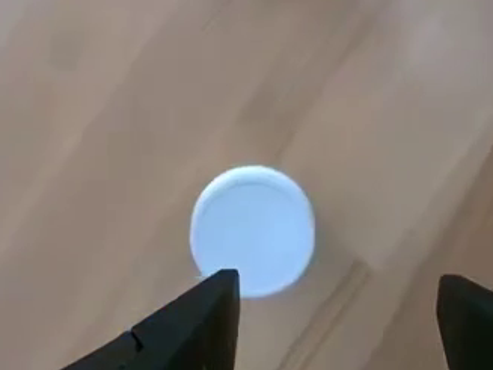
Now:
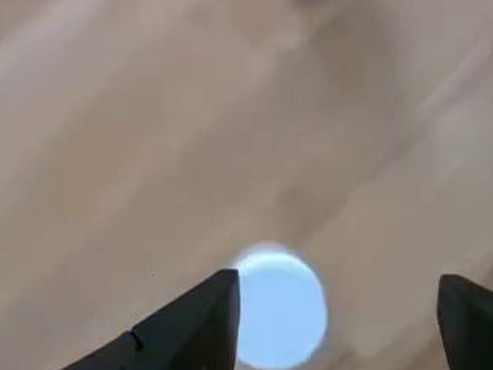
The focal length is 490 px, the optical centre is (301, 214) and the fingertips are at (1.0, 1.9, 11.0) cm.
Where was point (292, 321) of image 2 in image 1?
[276, 243]
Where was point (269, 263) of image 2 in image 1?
[243, 184]
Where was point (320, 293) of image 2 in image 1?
[307, 207]
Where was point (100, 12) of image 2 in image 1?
out of view
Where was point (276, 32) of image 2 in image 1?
out of view
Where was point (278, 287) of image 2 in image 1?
[258, 209]
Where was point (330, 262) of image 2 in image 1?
[313, 171]
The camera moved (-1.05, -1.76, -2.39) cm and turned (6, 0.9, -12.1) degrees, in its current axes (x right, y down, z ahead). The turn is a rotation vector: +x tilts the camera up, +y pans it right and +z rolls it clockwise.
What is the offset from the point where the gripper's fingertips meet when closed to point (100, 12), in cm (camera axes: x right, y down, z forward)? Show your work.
Same point in image 1: out of view, so can't triangulate
Depth by eye ≈ 22.4 cm
Right of the camera = (x - centre x) × depth / focal length = (100 - 301) × 22.4 / 490 = -9.2 cm
Down from the camera = (y - centre y) × depth / focal length = (12 - 214) × 22.4 / 490 = -9.2 cm
From the fingertips = (right, down, depth) - fingertips = (-9.2, -9.2, 22.4) - (1.0, 1.9, 11.0) = (-10.2, -11.1, 11.4) cm
Would the fingertips close on that exact spot? no
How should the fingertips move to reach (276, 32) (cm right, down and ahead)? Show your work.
Same point in image 1: out of view, so can't triangulate
Depth by eye ≈ 23.1 cm
Right of the camera = (x - centre x) × depth / focal length = (276 - 301) × 23.1 / 490 = -1.2 cm
Down from the camera = (y - centre y) × depth / focal length = (32 - 214) × 23.1 / 490 = -8.6 cm
From the fingertips = (right, down, depth) - fingertips = (-1.2, -8.6, 23.1) - (1.0, 1.9, 11.0) = (-2.2, -10.5, 12.1) cm
Would the fingertips close on that exact spot? no
